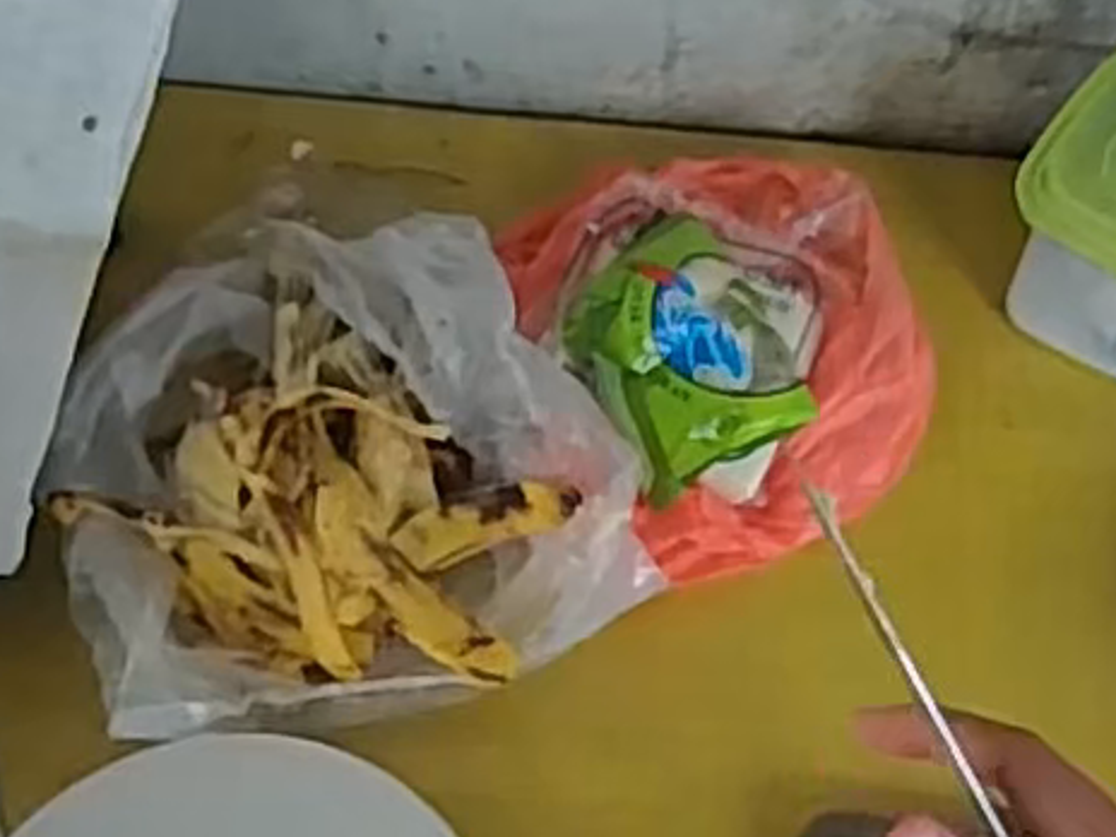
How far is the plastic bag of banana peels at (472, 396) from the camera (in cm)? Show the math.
Endpoints: (40, 477), (637, 477)
Physical size ≈ 23.4 cm
Size in pixels = 637 - 40 = 597 px
Focal length ≈ 1560 px
Depth = focal length × physical size / size in pixels = 1560 × 23.4 / 597 = 61.1 cm
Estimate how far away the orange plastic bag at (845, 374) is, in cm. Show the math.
Endpoints: (604, 174), (805, 547)
Physical size ≈ 18.2 cm
Size in pixels = √((805 - 604)² + (547 - 174)²) = 424 px
Depth = focal length × physical size / size in pixels = 1560 × 18.2 / 424 = 67.0 cm
